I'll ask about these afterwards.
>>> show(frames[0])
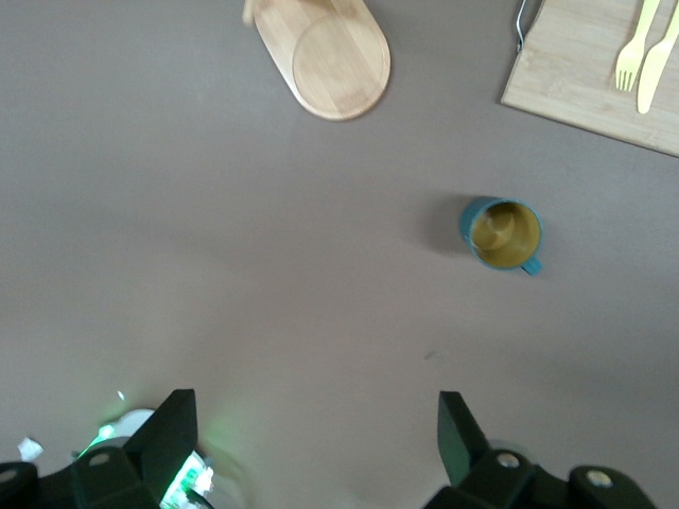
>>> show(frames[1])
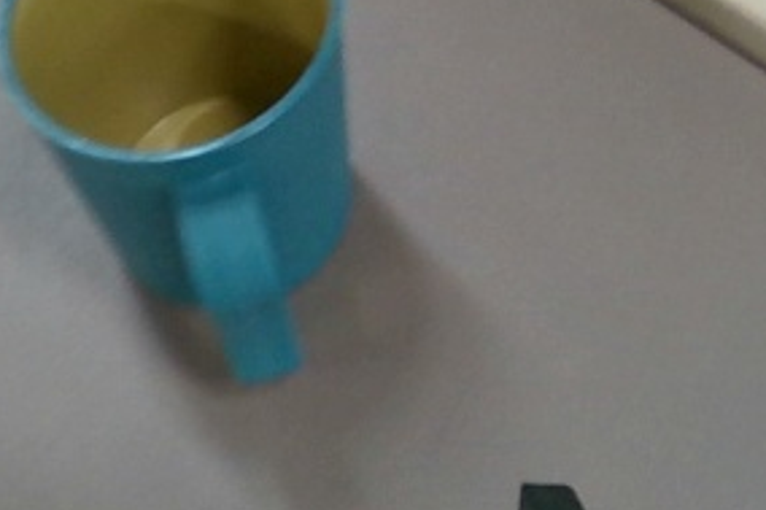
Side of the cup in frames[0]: right.
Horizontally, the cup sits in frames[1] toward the left.
